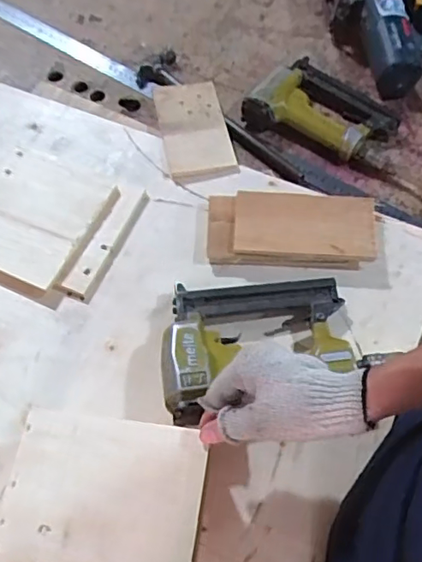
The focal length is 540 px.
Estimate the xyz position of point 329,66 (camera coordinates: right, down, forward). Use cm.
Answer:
(18.1, -32.4, 87.7)

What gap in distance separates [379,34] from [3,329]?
0.672 m

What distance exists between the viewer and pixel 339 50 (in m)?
0.879

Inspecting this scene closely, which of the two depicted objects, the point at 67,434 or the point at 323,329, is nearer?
the point at 67,434

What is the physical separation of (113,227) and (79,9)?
444 millimetres

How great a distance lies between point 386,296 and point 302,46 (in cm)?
46.4

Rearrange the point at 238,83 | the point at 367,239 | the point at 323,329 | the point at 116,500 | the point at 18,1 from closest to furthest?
the point at 116,500 → the point at 323,329 → the point at 367,239 → the point at 238,83 → the point at 18,1

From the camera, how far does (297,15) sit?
931mm

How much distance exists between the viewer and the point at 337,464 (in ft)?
1.809

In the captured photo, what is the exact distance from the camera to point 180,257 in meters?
0.676

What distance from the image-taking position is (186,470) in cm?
46.3

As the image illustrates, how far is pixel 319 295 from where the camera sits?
63.0 cm

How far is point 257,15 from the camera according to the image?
939 mm

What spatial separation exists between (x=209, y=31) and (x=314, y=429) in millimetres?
715

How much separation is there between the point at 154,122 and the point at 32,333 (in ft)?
1.187

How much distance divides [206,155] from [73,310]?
0.275 meters

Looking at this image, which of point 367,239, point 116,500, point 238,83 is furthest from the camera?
point 238,83

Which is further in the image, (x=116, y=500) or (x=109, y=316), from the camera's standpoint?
(x=109, y=316)

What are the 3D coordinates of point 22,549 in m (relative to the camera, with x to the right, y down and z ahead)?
(-0.159, 0.226, 0.434)

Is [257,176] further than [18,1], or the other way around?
[18,1]

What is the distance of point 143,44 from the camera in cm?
91.3

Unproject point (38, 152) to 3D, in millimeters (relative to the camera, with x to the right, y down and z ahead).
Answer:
(-232, -169, 759)

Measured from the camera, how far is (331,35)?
888mm
